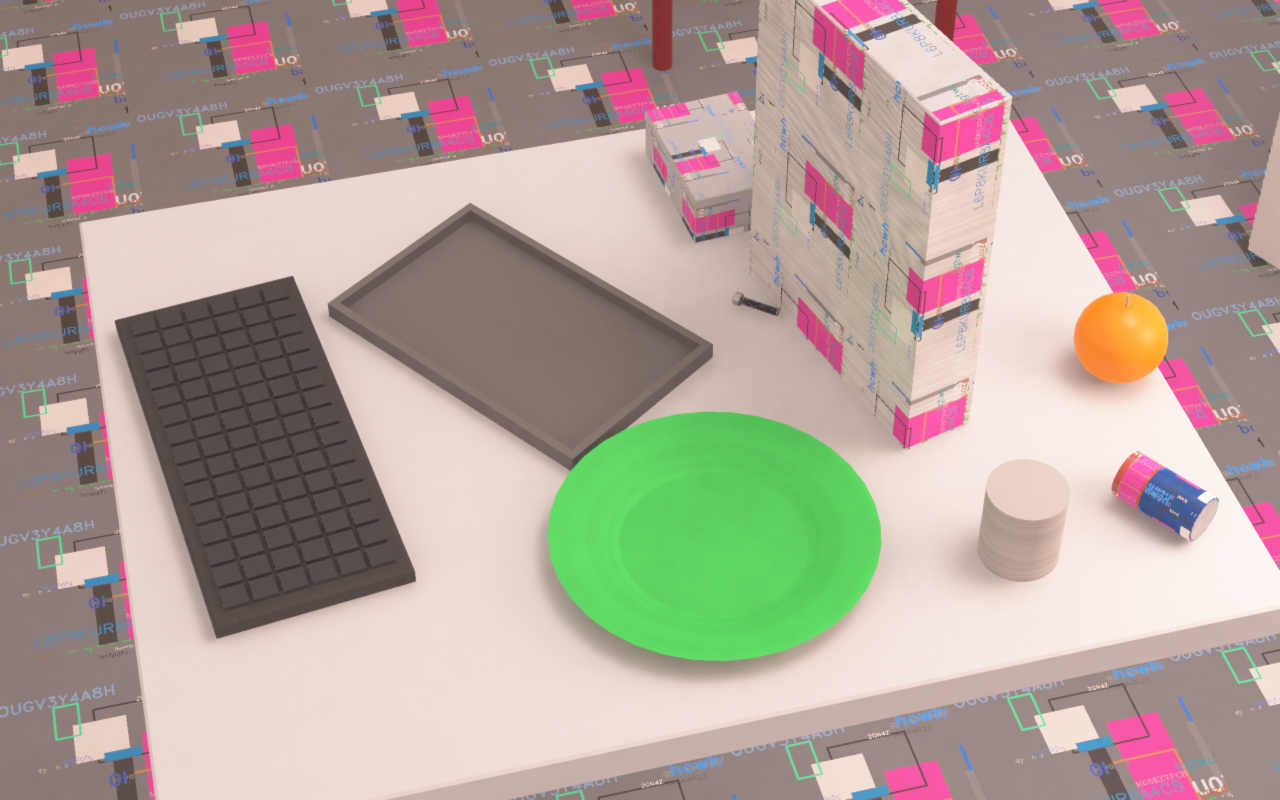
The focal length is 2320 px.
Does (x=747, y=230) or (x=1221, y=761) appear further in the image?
(x=1221, y=761)

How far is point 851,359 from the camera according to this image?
5.197 feet

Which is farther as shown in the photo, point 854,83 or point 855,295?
point 855,295

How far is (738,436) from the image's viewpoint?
5.098 feet

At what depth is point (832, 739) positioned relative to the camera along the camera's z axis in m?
2.39

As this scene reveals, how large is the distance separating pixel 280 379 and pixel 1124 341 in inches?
22.59

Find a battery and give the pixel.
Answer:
[1165, 496]

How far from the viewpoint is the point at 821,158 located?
151.7 cm

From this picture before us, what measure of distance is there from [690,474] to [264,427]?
28.7cm

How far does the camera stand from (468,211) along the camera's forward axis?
67.71 inches

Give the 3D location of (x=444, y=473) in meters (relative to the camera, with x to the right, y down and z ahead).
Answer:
(-0.130, 0.049, 1.549)

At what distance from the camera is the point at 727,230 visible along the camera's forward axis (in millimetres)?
1713

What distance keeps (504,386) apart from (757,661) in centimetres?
29.2

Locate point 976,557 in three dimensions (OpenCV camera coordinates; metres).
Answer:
(0.216, 0.101, 1.493)

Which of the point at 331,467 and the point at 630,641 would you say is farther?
the point at 331,467

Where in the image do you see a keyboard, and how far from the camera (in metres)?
(261, 457), 1.537 metres

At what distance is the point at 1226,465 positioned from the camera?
2.65 m

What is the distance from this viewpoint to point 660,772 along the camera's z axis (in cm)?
235.8

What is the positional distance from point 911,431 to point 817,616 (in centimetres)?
17.1
